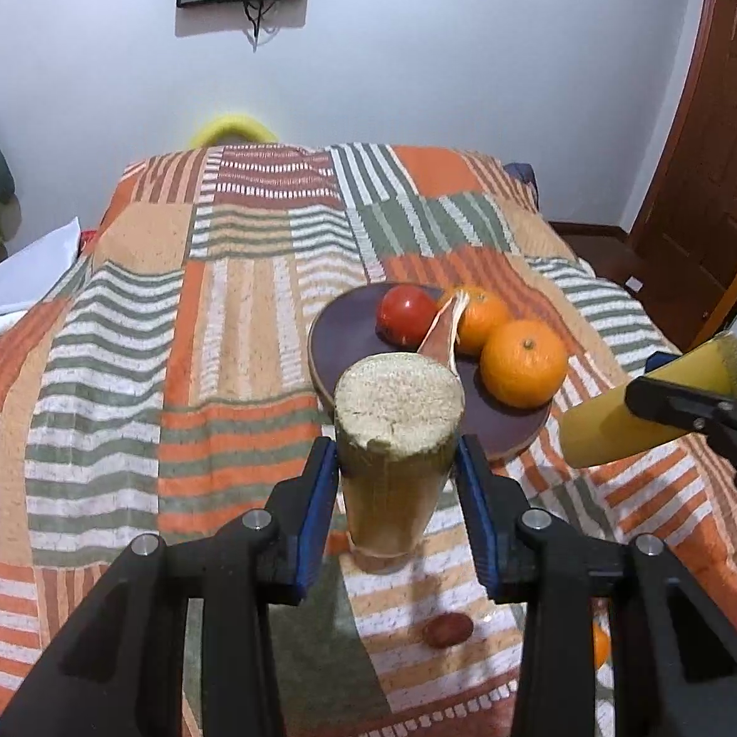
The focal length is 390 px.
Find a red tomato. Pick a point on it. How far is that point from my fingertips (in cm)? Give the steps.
Where the fingertips would meet: at (398, 448), depth ≈ 13.1 cm
Red tomato: at (406, 314), depth ≈ 29.5 cm
Ahead = object depth - fingertip depth = 29.5 - 13.1 = 16.4 cm
Right of the fingertips ≈ 0.6 cm
Down from the fingertips ≈ -6.1 cm
Straight-line distance = √(ahead² + right² + down²) = √(16.4² + 0.6² + (-6.1)²) = 17.5 cm
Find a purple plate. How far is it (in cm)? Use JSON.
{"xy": [343, 336], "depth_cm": 29.7}
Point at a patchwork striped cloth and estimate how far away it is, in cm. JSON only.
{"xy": [152, 398], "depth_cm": 23.1}
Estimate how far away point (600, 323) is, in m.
0.389
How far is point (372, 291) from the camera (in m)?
0.344
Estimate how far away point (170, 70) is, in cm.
80.4
